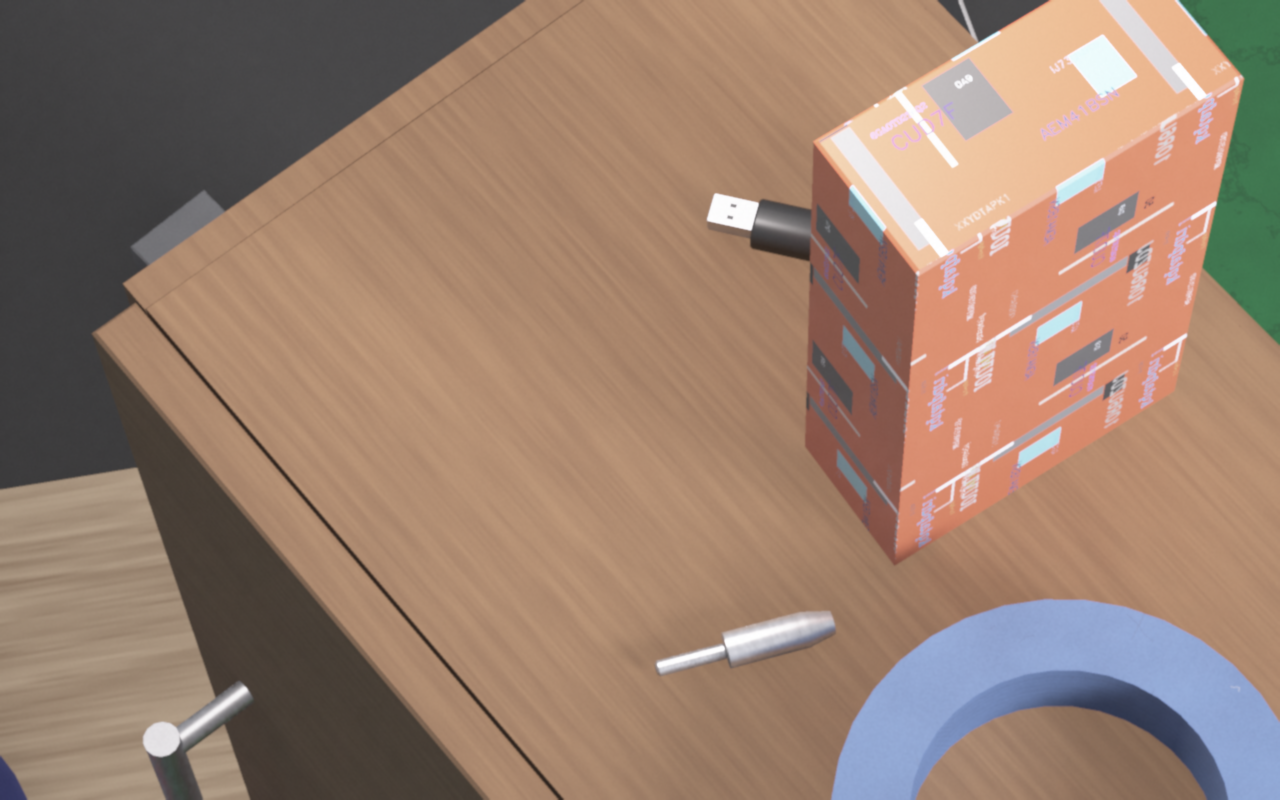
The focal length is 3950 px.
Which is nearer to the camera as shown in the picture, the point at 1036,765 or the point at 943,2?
the point at 1036,765

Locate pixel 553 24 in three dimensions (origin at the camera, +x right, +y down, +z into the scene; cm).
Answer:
(-2.3, -10.1, 105.7)

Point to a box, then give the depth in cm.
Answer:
[1009, 258], 86.6 cm

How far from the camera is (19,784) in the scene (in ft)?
4.985

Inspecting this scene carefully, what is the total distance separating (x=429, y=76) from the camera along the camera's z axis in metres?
1.050

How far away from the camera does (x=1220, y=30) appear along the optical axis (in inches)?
100.37

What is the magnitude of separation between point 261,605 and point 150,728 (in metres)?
0.125

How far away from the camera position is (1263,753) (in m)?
0.937

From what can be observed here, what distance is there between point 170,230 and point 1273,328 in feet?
3.348

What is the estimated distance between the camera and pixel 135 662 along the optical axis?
156.5 centimetres

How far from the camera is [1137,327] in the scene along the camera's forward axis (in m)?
0.950

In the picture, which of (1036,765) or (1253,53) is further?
(1253,53)

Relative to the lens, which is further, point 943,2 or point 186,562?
point 943,2

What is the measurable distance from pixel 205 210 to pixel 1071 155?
0.819 meters

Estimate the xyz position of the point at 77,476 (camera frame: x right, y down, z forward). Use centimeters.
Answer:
(-22.8, 3.1, 160.2)

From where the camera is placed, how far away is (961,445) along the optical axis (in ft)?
3.096

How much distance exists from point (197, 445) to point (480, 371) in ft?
0.245

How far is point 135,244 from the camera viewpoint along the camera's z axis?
1.620 meters
